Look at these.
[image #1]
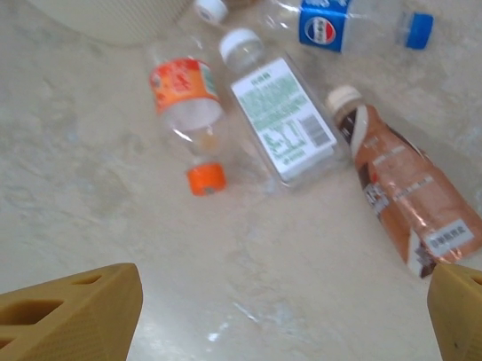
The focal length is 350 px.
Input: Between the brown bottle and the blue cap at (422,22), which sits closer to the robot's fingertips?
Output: the brown bottle
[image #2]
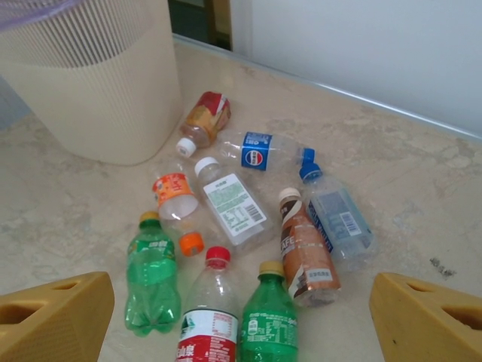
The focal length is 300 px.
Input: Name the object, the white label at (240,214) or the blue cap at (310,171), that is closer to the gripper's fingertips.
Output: the white label
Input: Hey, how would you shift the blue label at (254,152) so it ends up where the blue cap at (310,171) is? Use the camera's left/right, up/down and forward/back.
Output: right 8.3 centimeters, down 3.0 centimeters and back 1.6 centimeters
